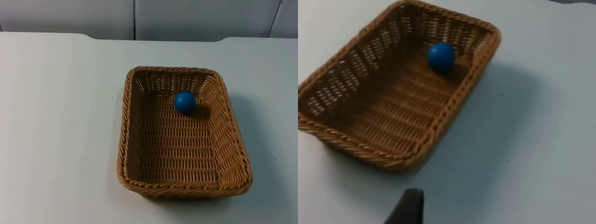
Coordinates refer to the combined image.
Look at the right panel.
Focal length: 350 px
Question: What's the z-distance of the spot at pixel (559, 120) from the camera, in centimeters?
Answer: Estimated at 51.9 cm.

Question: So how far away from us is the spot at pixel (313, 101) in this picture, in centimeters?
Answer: Estimated at 46.6 cm.

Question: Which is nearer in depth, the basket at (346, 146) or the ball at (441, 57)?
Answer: the basket

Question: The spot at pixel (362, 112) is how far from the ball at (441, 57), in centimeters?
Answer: It comes to 14.7 cm.

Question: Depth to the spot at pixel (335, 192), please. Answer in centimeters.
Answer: I'd estimate 42.5 cm.

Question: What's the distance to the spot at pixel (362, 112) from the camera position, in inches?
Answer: Estimated at 20.0 in.

